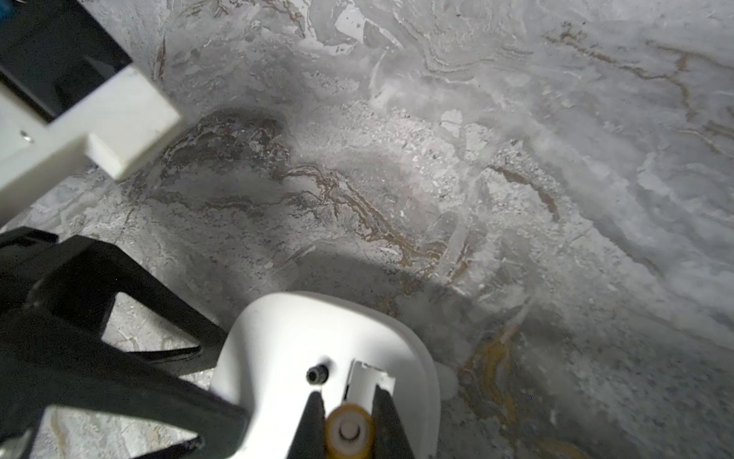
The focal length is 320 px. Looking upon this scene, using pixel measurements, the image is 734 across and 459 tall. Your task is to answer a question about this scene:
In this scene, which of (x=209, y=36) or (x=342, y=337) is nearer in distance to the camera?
(x=342, y=337)

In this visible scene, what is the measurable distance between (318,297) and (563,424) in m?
0.105

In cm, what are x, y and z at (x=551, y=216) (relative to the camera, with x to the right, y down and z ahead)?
(8.4, -0.6, 15.0)

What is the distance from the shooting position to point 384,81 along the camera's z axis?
200 millimetres

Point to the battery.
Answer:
(349, 431)

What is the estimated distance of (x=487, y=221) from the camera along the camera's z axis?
0.513ft

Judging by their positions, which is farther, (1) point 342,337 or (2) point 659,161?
(2) point 659,161

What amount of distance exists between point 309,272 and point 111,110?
108mm

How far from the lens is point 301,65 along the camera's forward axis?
22.5 centimetres

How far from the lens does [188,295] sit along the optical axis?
19.0cm

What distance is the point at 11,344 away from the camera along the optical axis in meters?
0.066

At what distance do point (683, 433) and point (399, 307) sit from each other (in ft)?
0.354

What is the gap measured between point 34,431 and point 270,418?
6.6cm

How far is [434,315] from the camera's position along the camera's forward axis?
14.9 centimetres

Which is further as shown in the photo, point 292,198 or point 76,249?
point 292,198

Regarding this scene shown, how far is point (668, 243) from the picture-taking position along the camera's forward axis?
135 millimetres

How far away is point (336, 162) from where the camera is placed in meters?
0.191

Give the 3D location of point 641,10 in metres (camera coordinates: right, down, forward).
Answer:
(0.140, -0.105, 0.169)
